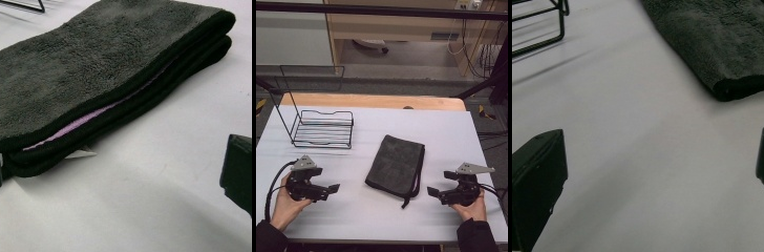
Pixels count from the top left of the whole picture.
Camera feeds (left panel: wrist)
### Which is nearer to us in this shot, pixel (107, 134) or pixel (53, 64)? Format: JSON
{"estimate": "pixel (107, 134)"}

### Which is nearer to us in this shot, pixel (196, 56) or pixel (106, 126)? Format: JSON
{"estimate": "pixel (106, 126)"}

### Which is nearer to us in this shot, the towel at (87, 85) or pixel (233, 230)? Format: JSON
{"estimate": "pixel (233, 230)"}

